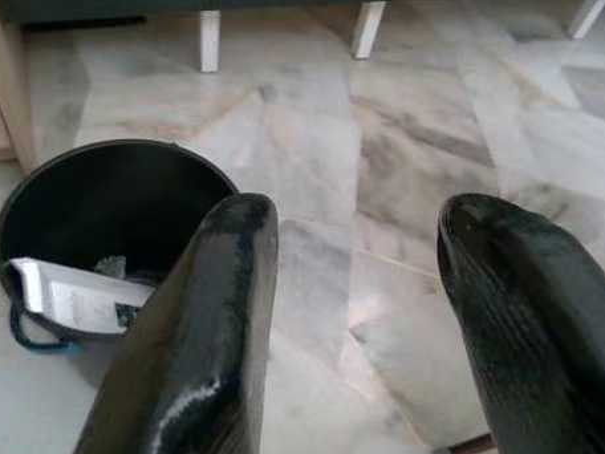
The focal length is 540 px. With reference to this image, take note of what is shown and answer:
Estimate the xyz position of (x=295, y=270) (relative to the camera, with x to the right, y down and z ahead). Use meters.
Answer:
(-0.013, 0.072, 0.904)

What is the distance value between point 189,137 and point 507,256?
3.382 ft

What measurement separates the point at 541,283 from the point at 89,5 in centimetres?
97.7

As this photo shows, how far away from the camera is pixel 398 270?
0.937 meters

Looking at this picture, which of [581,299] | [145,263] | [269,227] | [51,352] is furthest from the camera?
[145,263]

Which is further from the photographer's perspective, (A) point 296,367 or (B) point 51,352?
(A) point 296,367

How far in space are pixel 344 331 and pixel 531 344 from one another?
2.631 feet

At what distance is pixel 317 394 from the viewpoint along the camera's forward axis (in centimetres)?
79.1

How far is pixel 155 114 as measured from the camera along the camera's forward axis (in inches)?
42.42

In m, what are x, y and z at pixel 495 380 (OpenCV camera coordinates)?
(0.028, 0.022, 0.079)

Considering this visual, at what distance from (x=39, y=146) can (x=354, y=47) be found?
73.9 centimetres

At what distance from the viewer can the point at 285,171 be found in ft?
3.408

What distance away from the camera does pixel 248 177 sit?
101.6 centimetres

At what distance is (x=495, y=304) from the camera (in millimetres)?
76

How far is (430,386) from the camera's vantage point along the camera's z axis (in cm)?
82.2

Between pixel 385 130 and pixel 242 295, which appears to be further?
pixel 385 130

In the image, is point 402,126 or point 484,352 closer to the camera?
point 484,352

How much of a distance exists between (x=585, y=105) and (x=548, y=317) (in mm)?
1444

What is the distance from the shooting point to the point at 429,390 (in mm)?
818

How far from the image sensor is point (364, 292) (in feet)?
2.951

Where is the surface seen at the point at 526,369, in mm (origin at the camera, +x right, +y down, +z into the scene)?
(28, 18, 69)

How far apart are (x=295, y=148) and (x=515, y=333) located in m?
1.024

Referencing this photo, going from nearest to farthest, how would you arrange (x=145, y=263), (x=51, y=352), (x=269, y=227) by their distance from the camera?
1. (x=269, y=227)
2. (x=51, y=352)
3. (x=145, y=263)
